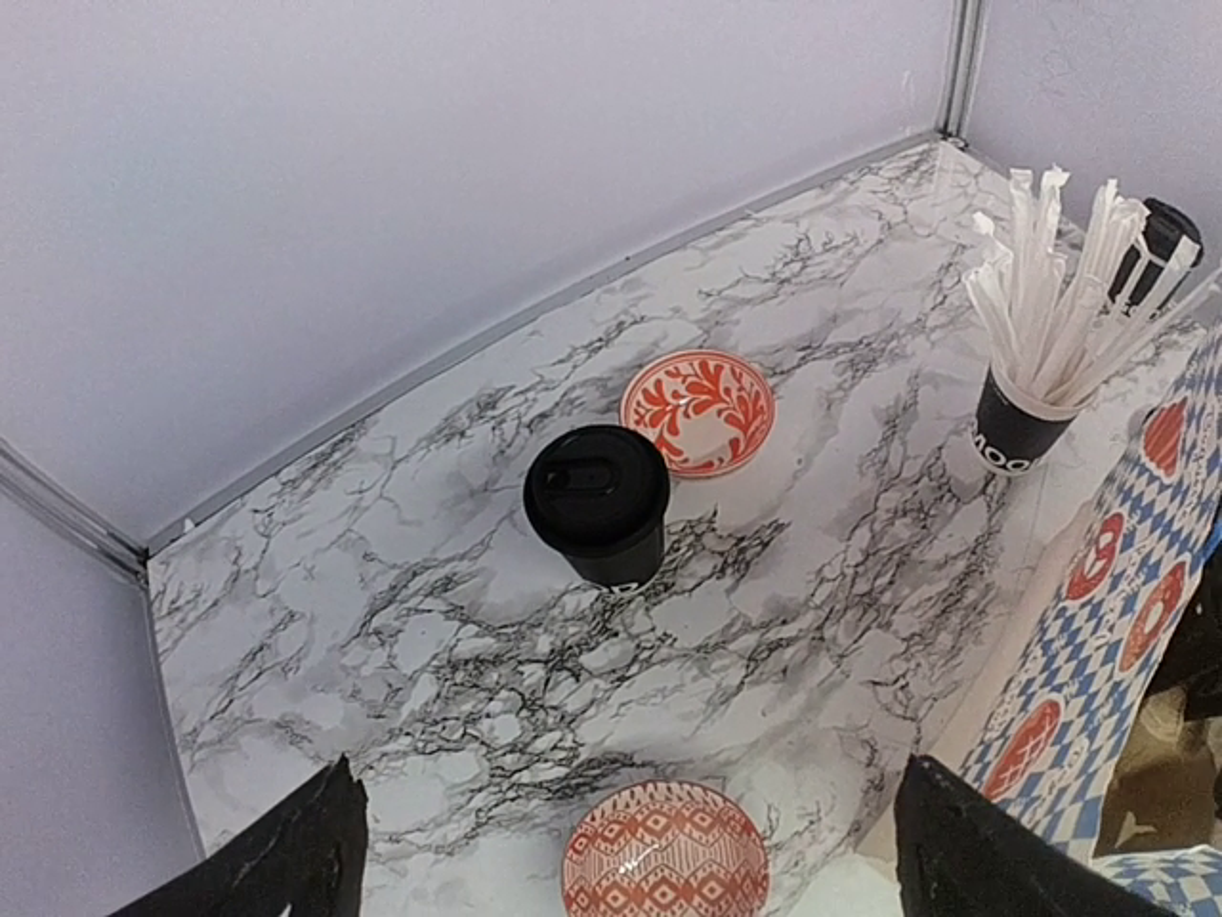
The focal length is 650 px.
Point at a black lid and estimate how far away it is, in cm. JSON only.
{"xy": [596, 488], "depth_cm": 37.7}
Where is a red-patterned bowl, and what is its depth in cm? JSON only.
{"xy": [663, 849], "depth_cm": 35.5}
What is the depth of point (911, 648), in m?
0.41
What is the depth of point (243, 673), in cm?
47.3
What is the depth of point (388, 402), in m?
0.61
